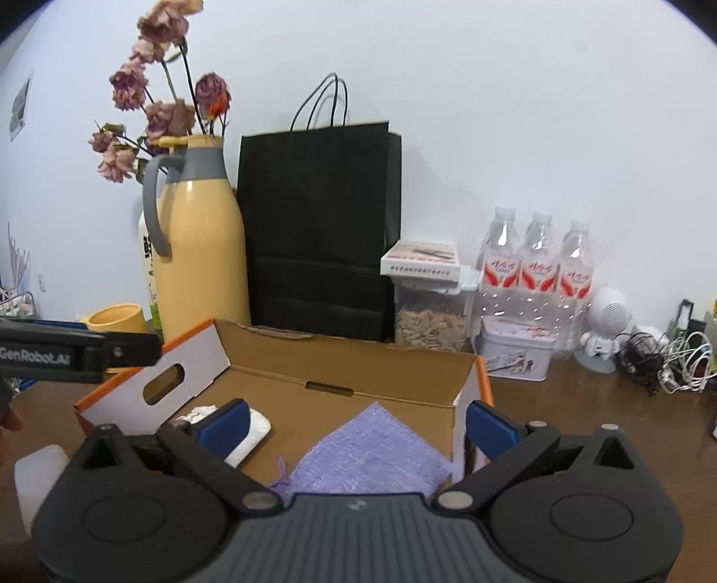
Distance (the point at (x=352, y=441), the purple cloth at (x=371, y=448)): 0.7 in
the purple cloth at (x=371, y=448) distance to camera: 10.4 in
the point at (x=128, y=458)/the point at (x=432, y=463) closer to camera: the point at (x=128, y=458)
